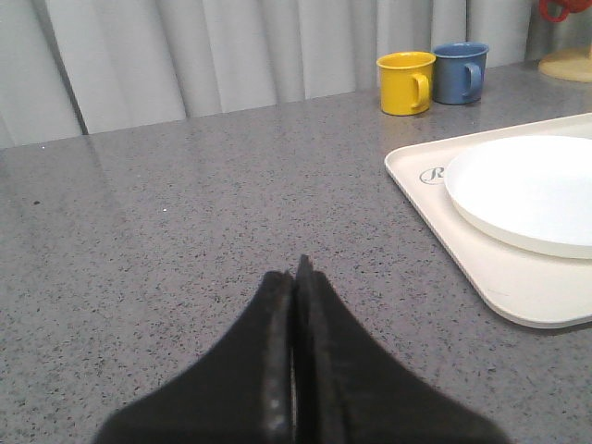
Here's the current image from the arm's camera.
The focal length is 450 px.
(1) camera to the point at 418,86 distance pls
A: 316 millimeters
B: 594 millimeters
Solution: B: 594 millimeters
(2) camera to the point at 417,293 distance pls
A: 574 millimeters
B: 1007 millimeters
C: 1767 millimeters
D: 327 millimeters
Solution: D: 327 millimeters
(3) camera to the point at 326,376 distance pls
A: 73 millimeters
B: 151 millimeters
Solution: A: 73 millimeters
